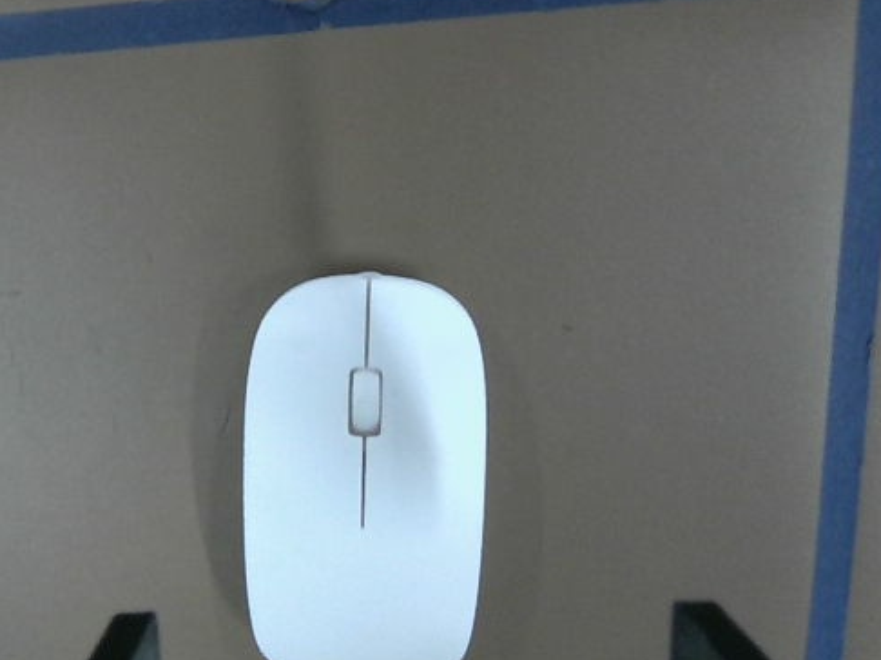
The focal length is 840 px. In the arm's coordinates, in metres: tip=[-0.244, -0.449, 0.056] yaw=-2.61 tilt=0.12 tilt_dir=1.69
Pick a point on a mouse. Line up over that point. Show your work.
Mouse: at (367, 367)
Where the gripper would land: (405, 508)
Gap right in the image ~ -0.009 m
Gap up in the image ~ 0.036 m
Image right, in the arm's axes = (cos(yaw), sin(yaw)) = (cos(-2.61), sin(-2.61)) = (-0.862, -0.507)
Image up, in the arm's axes = (-sin(yaw), cos(yaw)) = (0.507, -0.862)
Move = gap right * image right + gap up * image up = -0.009 * (-0.862, -0.507) + 0.036 * (0.507, -0.862) = (0.026, -0.026) m
Target = tip + move = (-0.244, -0.449) + (0.026, -0.026) = (-0.218, -0.475) m
Length of the move = sqrt(0.026**2 + (-0.026)**2) = 0.037 m
Already lined up (within 0.02 m)? 0.037 >= 0.02, so no
